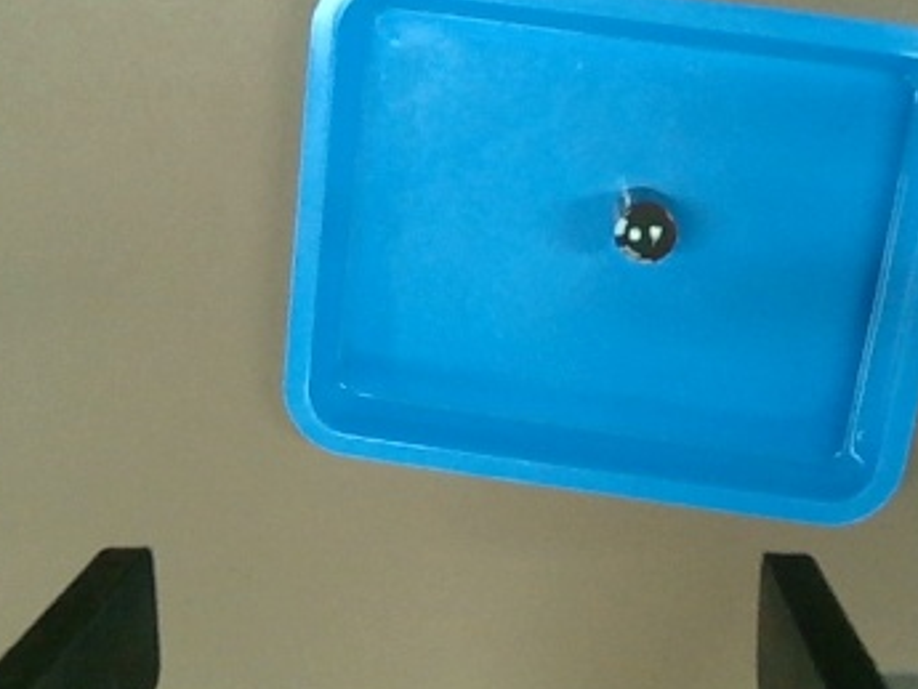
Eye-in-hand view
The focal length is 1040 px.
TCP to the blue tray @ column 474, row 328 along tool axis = 40.8 cm.
